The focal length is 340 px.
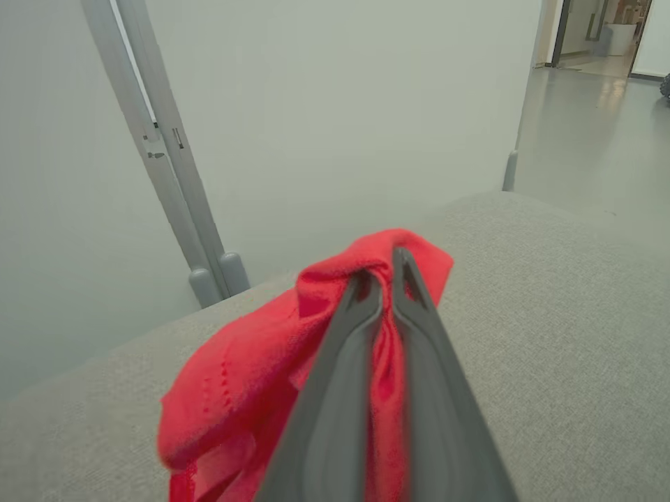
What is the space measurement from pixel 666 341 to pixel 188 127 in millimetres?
721

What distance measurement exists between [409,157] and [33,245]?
763 mm

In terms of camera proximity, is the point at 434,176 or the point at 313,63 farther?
the point at 434,176

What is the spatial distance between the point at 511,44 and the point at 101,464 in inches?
45.08

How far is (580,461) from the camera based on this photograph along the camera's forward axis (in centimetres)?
23.4

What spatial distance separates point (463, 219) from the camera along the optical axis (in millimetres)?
527

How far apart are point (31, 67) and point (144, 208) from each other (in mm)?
237

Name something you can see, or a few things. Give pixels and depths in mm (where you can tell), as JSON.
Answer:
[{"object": "pale wall", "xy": [347, 104], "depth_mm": 716}, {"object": "red garment", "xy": [237, 376]}]

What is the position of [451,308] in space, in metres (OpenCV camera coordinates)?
(0.128, 0.063, 0.363)

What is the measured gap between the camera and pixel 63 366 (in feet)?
2.16

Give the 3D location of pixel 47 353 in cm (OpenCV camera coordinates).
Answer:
(-50.0, 17.9, 63.8)

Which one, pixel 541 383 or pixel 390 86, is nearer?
pixel 541 383

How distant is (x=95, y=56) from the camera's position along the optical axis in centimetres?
48.7

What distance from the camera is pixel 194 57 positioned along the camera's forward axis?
0.55 metres

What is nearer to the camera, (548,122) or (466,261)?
(466,261)

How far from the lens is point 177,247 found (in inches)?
26.49

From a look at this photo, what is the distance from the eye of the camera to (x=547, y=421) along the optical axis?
0.26 metres

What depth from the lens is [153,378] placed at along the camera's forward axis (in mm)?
341
